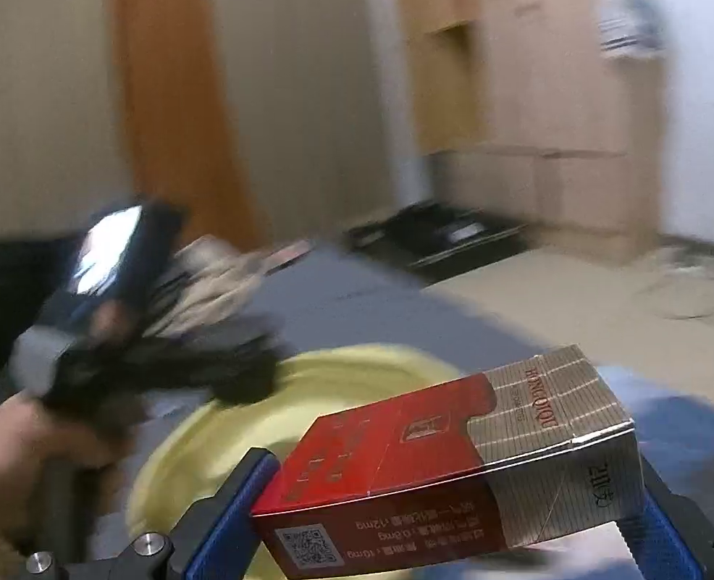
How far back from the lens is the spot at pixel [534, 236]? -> ~1.8 meters
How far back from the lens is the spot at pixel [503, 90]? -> ~1.8 meters
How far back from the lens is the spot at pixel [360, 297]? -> ~0.5 meters
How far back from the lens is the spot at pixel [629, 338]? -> ~1.0 meters
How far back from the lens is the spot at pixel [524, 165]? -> ~1.9 meters
